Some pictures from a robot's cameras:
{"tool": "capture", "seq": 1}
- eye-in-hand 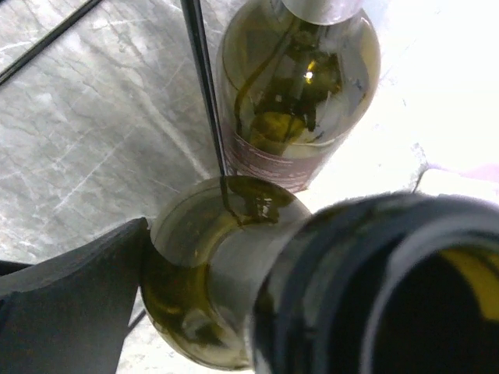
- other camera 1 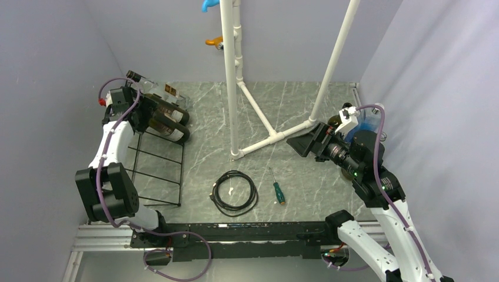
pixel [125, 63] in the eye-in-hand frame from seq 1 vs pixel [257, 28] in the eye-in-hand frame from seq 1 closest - Pixel [257, 28] in the eye-in-hand frame from seq 1
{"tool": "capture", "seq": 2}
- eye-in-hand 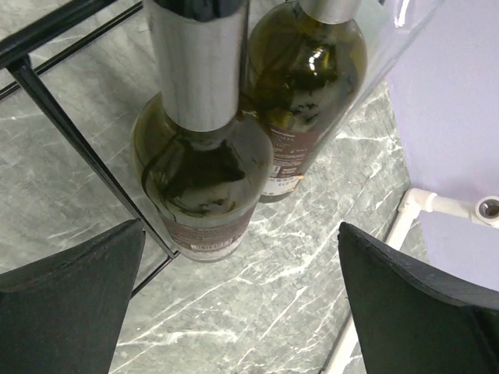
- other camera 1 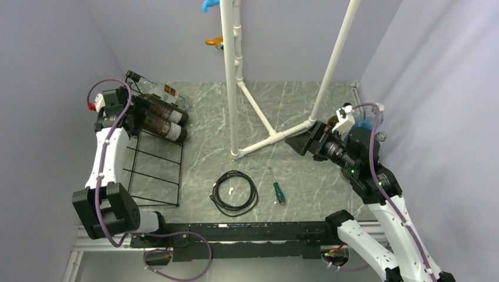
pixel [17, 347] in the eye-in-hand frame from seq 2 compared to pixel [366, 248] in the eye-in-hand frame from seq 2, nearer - Pixel [17, 347] in the eye-in-hand frame from seq 2
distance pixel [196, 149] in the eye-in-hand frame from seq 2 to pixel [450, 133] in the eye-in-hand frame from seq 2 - 17.9 in
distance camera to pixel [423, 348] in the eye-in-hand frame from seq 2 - 2.9 in
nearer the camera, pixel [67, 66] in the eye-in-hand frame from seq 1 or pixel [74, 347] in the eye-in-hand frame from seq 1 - Pixel [74, 347] in the eye-in-hand frame from seq 1
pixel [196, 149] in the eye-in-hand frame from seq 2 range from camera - 5.7 in
